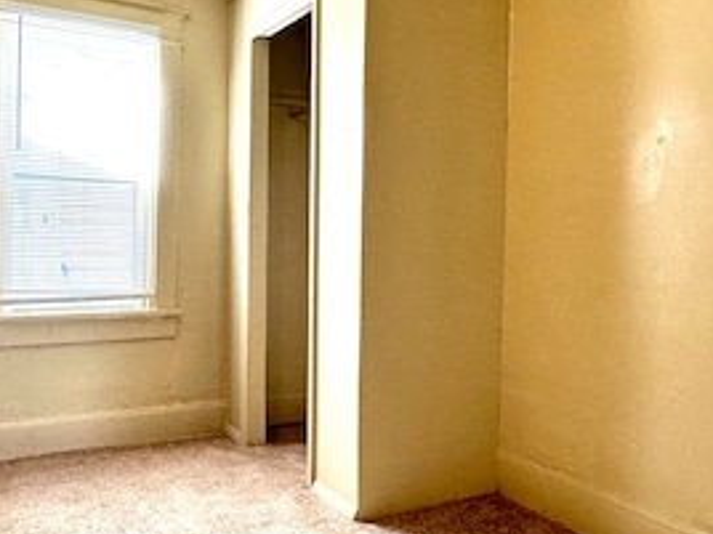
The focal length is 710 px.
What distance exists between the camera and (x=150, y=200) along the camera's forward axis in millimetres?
3526

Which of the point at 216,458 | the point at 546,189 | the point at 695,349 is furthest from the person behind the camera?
the point at 216,458

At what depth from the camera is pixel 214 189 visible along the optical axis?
3714 millimetres

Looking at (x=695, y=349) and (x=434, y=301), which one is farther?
(x=434, y=301)

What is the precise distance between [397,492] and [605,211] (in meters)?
1.29

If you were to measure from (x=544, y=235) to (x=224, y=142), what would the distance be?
5.81 feet

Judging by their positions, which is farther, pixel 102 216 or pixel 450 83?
pixel 102 216

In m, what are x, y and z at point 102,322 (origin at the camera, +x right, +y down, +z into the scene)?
(-1.26, 0.27, 3.42)

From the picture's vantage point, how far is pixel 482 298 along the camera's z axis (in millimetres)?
2963

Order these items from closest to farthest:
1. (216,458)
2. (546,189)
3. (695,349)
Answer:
(695,349)
(546,189)
(216,458)

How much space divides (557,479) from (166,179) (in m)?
2.25

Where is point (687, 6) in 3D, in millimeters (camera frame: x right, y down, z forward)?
(1026, -829, 2315)

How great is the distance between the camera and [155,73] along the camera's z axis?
137 inches

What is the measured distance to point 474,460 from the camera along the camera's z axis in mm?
2981

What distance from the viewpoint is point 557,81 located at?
274 cm

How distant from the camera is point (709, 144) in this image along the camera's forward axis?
2.27 metres

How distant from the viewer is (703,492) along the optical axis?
90.8 inches

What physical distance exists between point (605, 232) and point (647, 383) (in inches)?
20.8

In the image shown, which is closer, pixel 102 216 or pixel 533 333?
pixel 533 333

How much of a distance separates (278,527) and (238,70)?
2.24 meters

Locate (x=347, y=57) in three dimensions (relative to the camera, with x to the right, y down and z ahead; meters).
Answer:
(-0.05, -0.82, 2.73)

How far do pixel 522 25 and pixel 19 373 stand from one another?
2686 mm

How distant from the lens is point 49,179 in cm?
323
